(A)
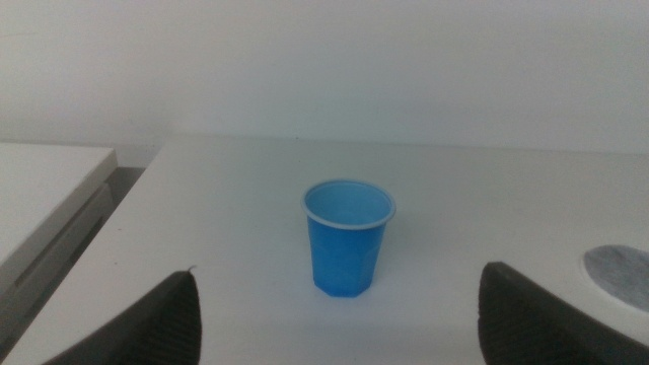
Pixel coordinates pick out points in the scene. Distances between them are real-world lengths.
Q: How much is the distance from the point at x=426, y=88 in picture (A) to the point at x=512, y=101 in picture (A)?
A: 0.119 meters
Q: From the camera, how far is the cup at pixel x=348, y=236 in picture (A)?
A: 0.326 meters
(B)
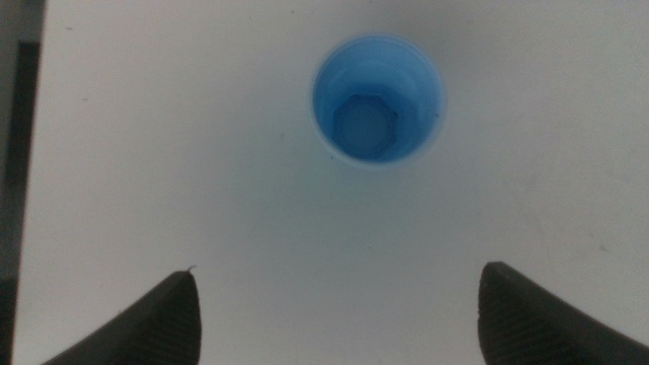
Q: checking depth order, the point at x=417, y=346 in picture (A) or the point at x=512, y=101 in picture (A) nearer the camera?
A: The point at x=417, y=346 in picture (A)
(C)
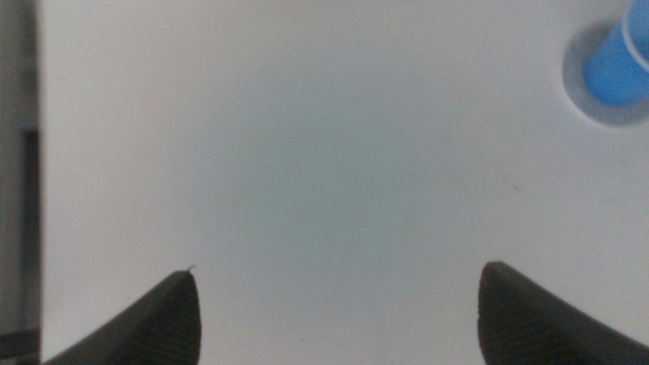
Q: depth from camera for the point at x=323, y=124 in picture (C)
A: 0.393 meters
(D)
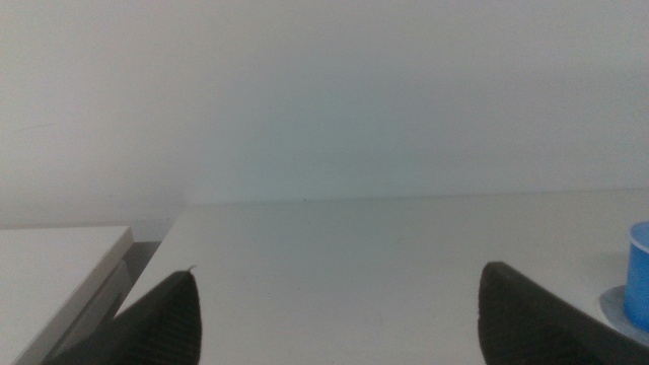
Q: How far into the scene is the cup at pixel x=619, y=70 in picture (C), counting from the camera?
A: 0.348 meters
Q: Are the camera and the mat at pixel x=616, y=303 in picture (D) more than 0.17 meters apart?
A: Yep
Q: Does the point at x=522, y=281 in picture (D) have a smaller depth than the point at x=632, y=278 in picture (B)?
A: Yep
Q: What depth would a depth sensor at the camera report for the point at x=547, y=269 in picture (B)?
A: 0.304 meters
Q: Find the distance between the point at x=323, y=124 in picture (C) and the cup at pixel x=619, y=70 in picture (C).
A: 0.231 meters
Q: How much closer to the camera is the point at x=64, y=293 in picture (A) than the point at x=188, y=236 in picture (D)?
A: 0.231 meters
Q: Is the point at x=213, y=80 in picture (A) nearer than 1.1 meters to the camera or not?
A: Yep
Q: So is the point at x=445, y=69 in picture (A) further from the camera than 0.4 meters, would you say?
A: Yep
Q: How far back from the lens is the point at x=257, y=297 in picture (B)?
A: 0.305 meters
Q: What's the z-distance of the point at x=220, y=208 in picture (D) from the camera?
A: 0.657 meters
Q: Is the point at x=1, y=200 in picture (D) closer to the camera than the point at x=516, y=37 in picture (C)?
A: Nope
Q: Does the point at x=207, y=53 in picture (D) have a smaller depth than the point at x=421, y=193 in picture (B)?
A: Nope
